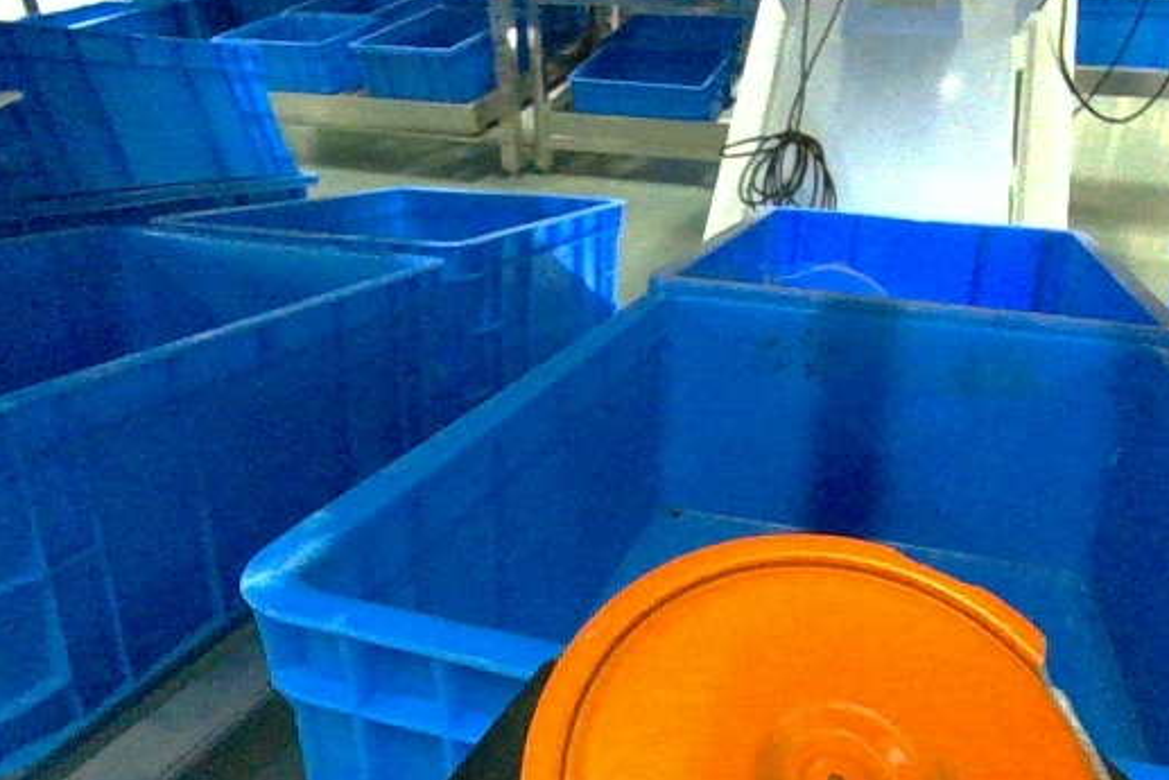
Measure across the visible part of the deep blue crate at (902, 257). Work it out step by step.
Actual size: about 36.5 cm
Endpoints: (728, 232), (1151, 294)
Size in the image = sqrt((1151 - 728)^2 + (294 - 232)^2) = 428 px
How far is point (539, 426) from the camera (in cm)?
41.8
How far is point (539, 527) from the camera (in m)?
0.433
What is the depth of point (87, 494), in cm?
40.8
